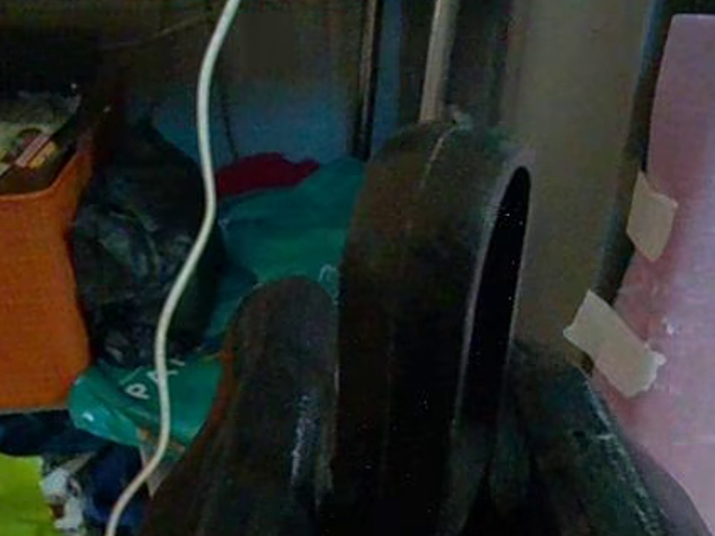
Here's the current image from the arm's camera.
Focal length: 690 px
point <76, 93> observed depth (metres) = 0.656
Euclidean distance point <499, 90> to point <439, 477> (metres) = 0.470
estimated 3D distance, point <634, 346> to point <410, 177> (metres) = 0.314
